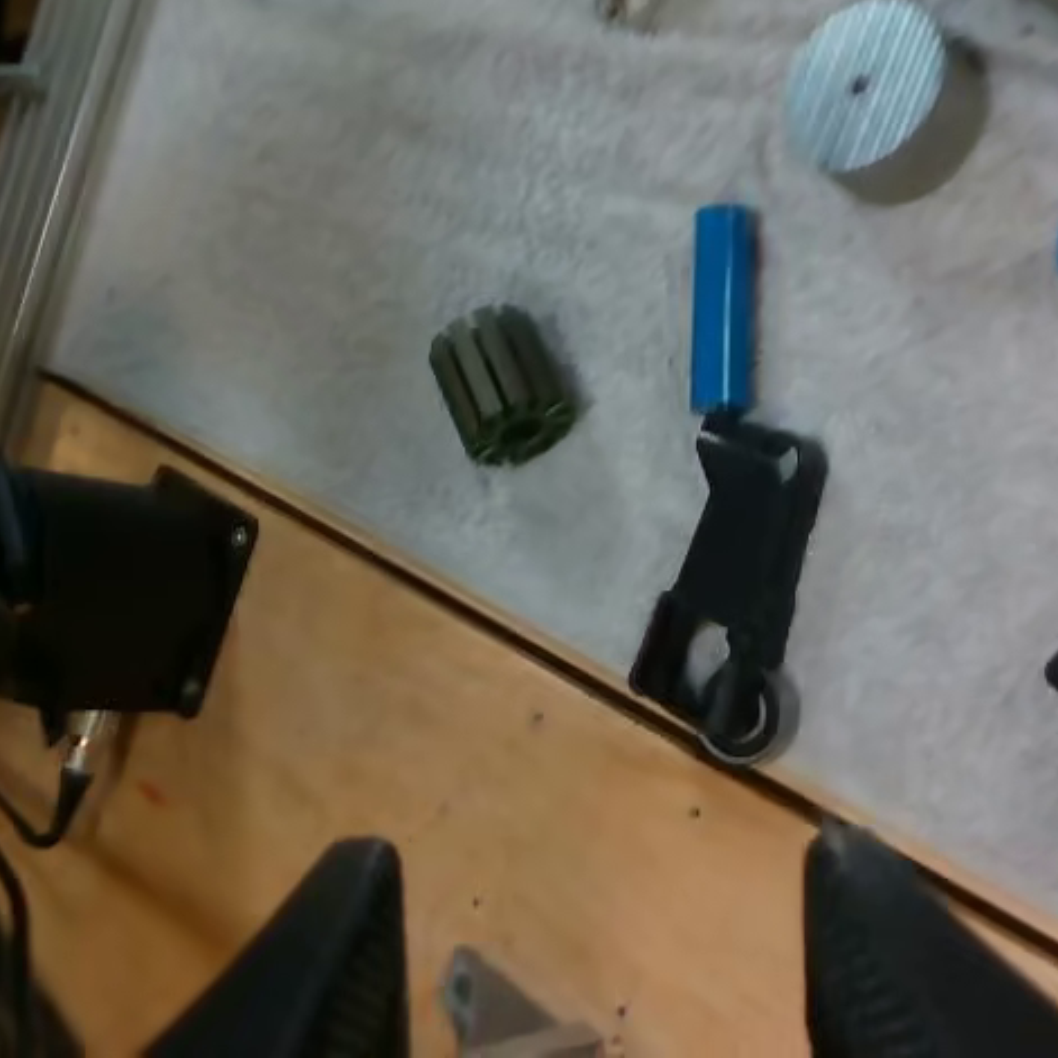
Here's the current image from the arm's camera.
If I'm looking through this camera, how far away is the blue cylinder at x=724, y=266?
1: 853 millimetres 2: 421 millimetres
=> 2
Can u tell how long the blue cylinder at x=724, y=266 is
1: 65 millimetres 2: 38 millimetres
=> 1
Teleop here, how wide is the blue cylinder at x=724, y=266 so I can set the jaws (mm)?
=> 19 millimetres
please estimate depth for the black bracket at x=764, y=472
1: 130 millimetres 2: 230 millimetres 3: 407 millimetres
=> 3
